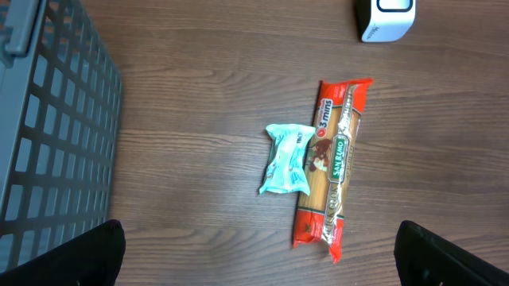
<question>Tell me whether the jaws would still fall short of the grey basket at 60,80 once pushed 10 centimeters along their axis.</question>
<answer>yep</answer>
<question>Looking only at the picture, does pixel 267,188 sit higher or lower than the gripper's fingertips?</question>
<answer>higher</answer>
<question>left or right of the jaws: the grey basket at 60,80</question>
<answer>left</answer>
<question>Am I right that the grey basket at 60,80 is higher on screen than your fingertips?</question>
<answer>yep</answer>
